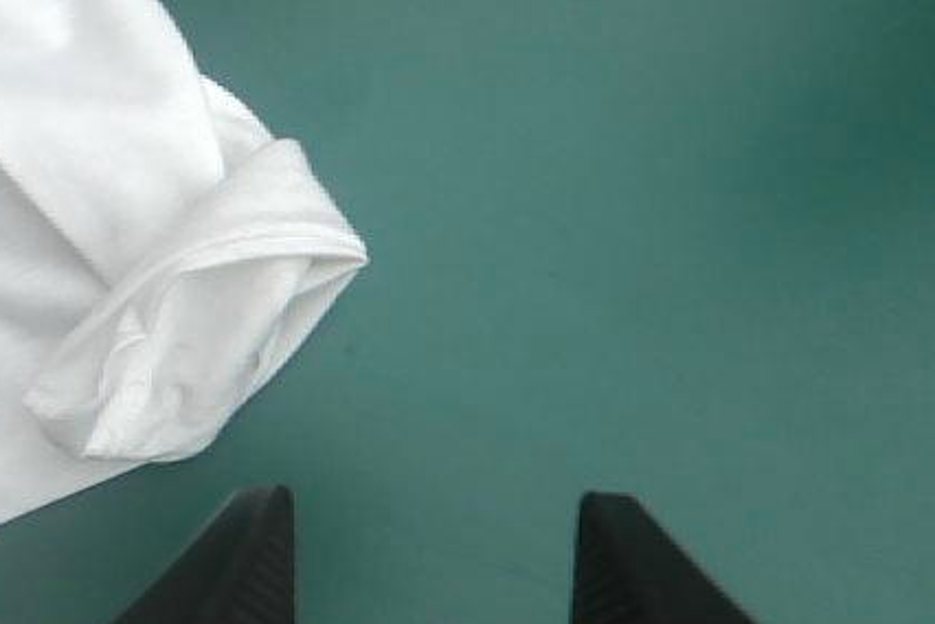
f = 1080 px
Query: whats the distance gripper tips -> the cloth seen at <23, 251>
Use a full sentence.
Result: Distance from the claw tips to the cloth seen at <23, 251> is estimated at 18.5 cm.
